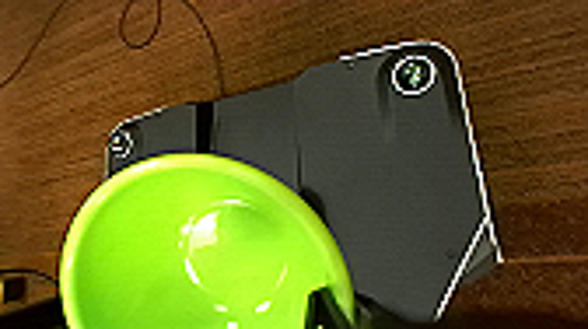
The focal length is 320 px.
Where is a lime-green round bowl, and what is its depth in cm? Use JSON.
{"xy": [201, 250], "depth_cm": 17.0}
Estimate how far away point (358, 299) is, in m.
0.137
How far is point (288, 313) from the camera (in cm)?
15.8
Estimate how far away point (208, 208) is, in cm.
17.1
